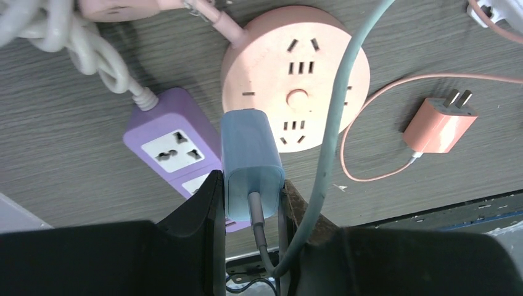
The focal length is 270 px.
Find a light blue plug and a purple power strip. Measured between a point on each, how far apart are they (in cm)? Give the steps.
Light blue plug: pixel (251, 161), depth ≈ 11.6 cm
Purple power strip: pixel (171, 135), depth ≈ 18.5 cm
Gap in the image plane ≈ 6.0 cm
Depth gap = 18.5 - 11.6 = 6.9 cm
Total distance = √(gap in the image plane² + depth gap²) = √(6.0² + 6.9²) = 9.1 cm
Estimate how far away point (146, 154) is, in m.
0.19
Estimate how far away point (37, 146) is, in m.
0.21
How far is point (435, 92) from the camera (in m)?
0.23
